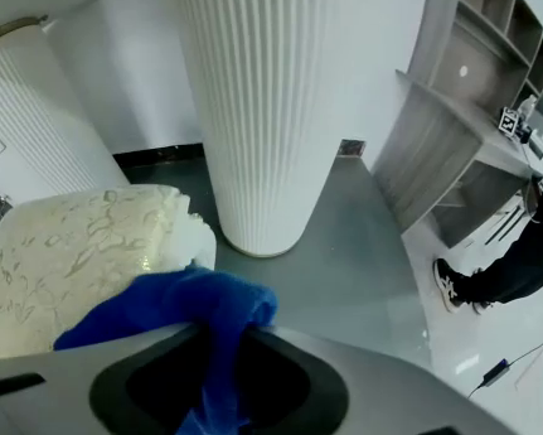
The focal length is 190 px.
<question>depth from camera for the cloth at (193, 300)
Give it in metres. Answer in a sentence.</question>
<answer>In camera coordinates, the cloth at (193, 300) has a depth of 0.094 m.</answer>
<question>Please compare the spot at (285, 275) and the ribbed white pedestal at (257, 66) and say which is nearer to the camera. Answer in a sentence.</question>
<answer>Measured from the camera, the closer of the spot at (285, 275) and the ribbed white pedestal at (257, 66) is the ribbed white pedestal at (257, 66).</answer>
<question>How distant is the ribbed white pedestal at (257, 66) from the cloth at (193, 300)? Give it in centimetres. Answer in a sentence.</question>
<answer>The Euclidean distance from the cloth at (193, 300) to the ribbed white pedestal at (257, 66) measures 24.8 cm.</answer>
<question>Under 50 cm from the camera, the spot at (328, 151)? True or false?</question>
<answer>True</answer>
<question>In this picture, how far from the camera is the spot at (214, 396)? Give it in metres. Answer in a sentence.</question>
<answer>The spot at (214, 396) lies at roughly 0.087 m from the camera.</answer>
